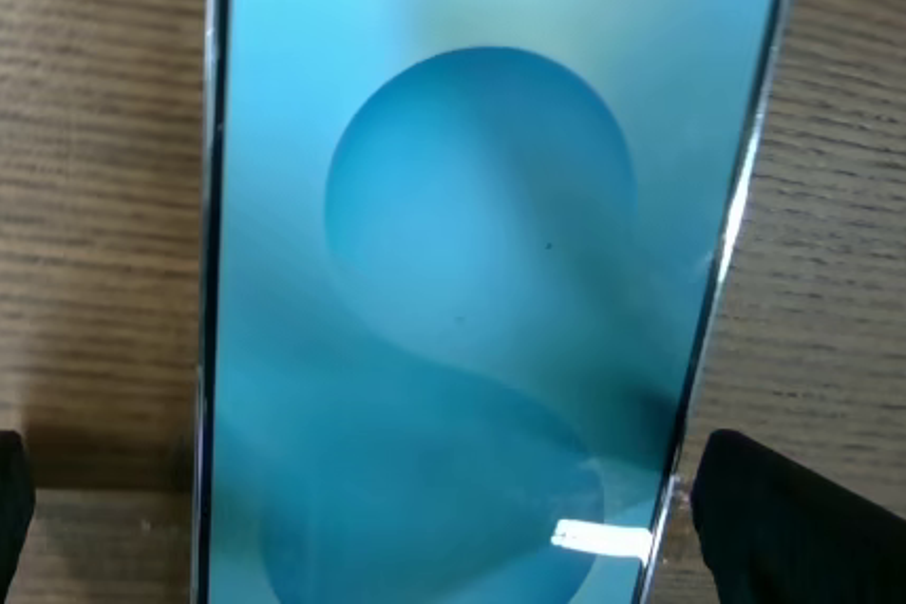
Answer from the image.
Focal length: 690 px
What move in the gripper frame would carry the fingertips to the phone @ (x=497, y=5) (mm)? Right 16 mm, up 60 mm and forward 13 mm
